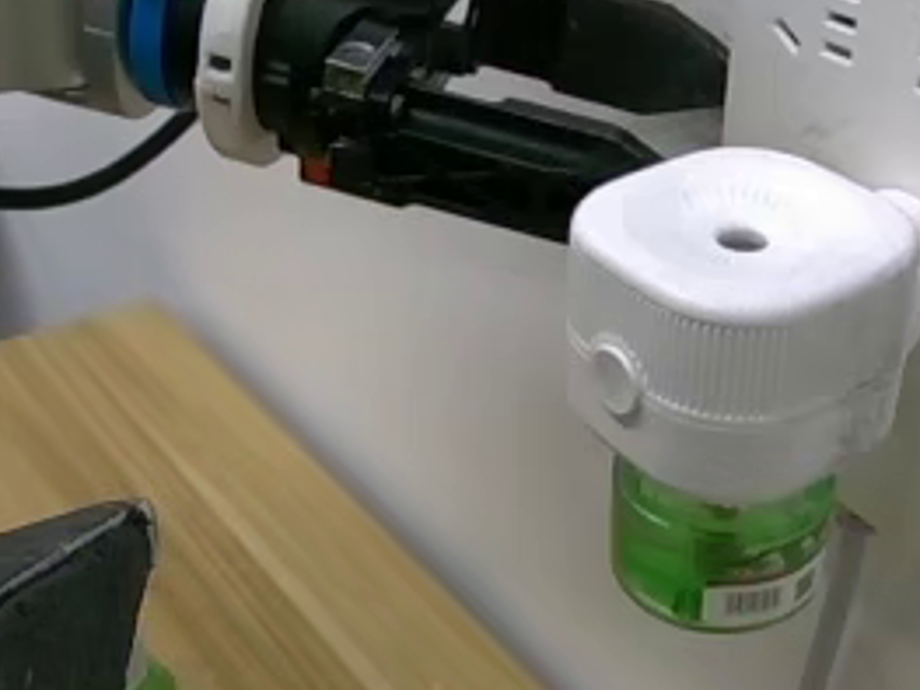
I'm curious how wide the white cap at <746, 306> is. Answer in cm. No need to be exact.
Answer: 6
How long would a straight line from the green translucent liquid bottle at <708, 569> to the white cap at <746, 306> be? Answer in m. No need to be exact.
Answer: 0.06
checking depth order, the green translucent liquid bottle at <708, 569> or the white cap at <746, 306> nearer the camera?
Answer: white cap
